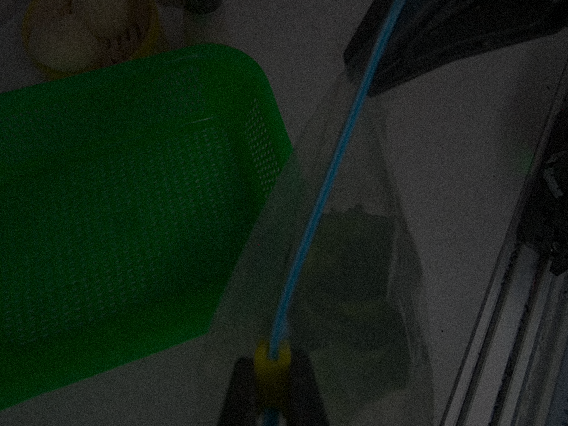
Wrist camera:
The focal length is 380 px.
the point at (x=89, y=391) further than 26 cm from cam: Yes.
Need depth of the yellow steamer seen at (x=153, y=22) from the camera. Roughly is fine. Approximately 43 cm.
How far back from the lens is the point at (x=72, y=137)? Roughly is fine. Approximately 42 cm.
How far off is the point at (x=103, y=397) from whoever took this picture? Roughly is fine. Approximately 40 cm.
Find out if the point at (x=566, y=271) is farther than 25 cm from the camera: Yes.
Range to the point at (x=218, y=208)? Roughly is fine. Approximately 45 cm.
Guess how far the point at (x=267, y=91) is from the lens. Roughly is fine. Approximately 39 cm.
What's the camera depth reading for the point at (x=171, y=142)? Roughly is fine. Approximately 46 cm.
